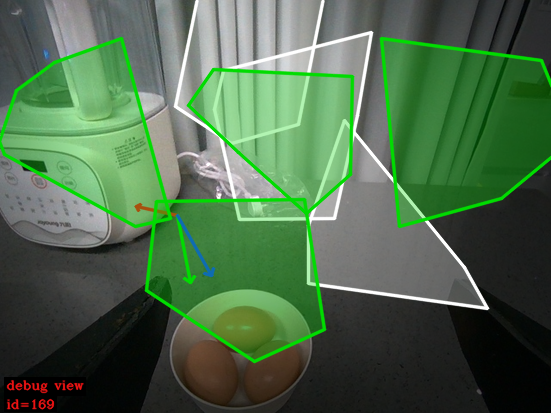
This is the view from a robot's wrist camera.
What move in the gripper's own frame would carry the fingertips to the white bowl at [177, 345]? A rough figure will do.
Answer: Left by 9 cm, down by 17 cm and forward by 12 cm
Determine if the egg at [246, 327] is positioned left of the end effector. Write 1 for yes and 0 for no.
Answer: 1
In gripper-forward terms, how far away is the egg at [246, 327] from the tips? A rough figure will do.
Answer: 14 cm
